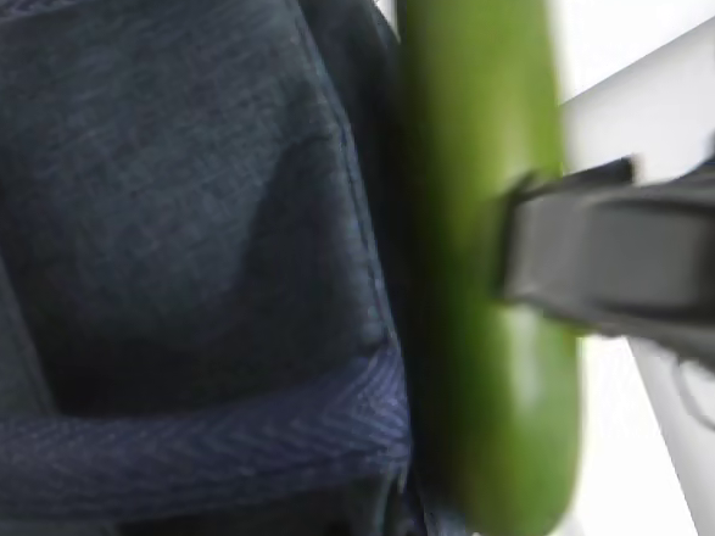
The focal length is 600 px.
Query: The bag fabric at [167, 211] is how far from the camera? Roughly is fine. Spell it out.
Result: Twelve centimetres.
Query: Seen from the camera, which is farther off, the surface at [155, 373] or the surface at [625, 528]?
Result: The surface at [625, 528].
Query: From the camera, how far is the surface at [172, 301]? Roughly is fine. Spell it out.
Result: Twelve centimetres.
